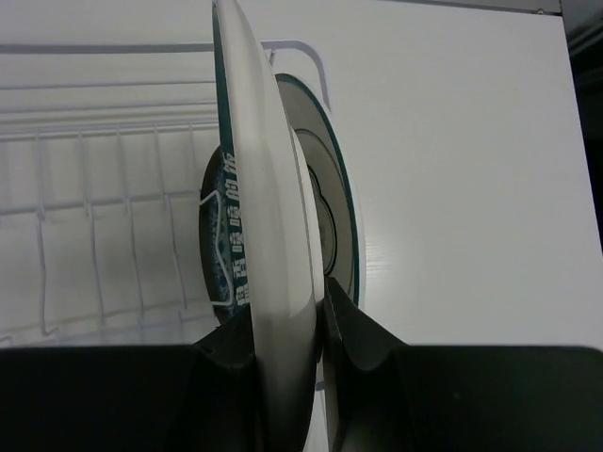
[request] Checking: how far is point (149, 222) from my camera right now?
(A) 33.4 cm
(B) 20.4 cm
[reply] (A)
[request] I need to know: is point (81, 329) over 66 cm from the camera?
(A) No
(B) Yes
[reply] (A)
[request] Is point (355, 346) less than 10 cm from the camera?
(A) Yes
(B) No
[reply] (A)
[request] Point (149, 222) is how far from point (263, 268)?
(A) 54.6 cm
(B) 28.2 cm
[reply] (B)
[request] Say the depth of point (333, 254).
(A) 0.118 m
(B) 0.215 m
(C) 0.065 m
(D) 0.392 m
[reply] (B)
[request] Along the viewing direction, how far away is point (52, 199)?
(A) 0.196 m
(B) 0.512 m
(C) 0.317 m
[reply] (C)
